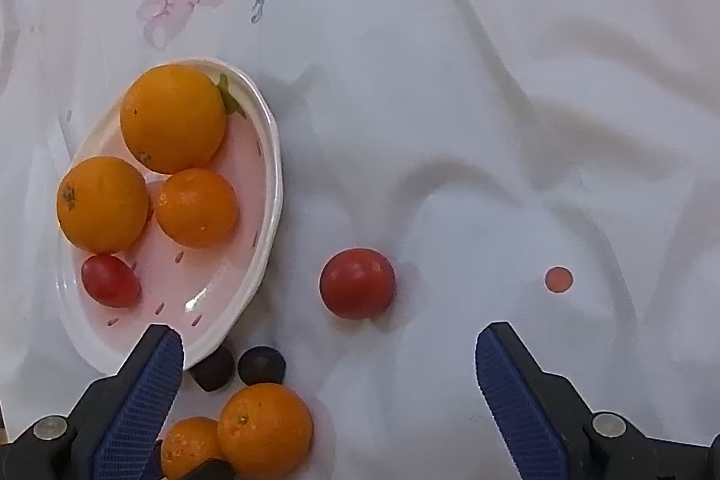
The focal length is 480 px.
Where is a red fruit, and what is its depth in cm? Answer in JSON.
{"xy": [358, 280], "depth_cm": 18.6}
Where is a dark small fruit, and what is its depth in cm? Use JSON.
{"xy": [263, 363], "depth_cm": 21.9}
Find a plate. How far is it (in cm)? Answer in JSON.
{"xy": [199, 293], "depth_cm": 25.8}
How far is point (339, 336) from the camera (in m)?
0.206
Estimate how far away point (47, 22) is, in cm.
42.8
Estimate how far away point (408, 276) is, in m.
0.193
